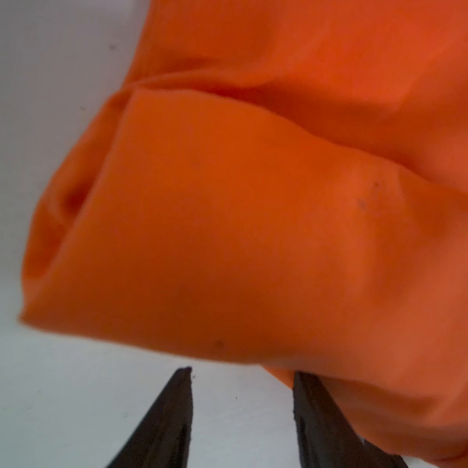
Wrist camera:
Q1. I need the offset from my fingertips to the orange cloth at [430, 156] along my own left/right, up/down and forward/back axes. [centimetres]
A1. 6.3 centimeters right / 6.9 centimeters up / 2.8 centimeters forward

